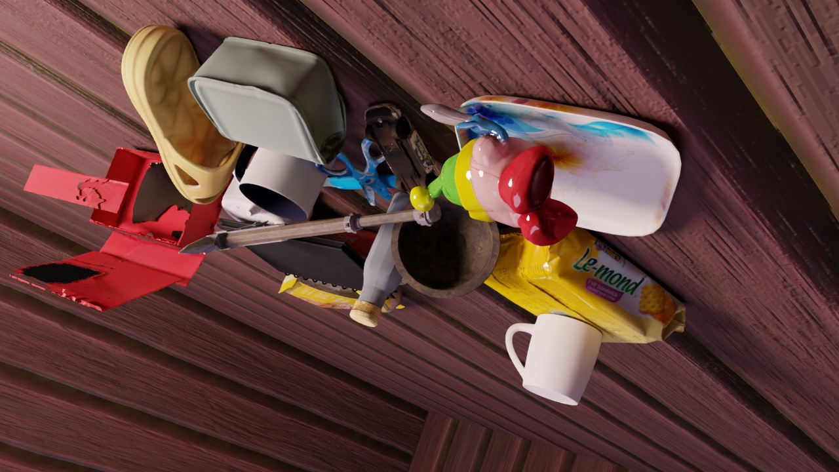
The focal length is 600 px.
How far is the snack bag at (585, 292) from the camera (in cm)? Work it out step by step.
Endpoints: (499, 249), (685, 322)
True span ≈ 23.9 cm
Span in the image = √((685 - 499)² + (322 - 249)²) = 200 px
Distance from the camera = focal length · true span / span in the image = 600 · 23.9 / 200 = 71.7 cm
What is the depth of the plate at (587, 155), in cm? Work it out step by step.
Endpoints: (459, 110), (680, 155)
True span ≈ 20.0 cm
Span in the image = √((680 - 459)² + (155 - 110)²) = 226 px
Distance from the camera = focal length · true span / span in the image = 600 · 20.0 / 226 = 53.1 cm
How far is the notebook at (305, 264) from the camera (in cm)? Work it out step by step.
Endpoints: (217, 225), (363, 264)
True span ≈ 22.1 cm
Span in the image = √((363 - 217)² + (264 - 225)²) = 151 px
Distance from the camera = focal length · true span / span in the image = 600 · 22.1 / 151 = 87.8 cm
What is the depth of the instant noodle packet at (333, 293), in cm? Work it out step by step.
Endpoints: (279, 289), (403, 306)
True span ≈ 25.0 cm
Span in the image = √((403 - 279)² + (306 - 289)²) = 125 px
Distance from the camera = focal length · true span / span in the image = 600 · 25.0 / 125 = 120.0 cm
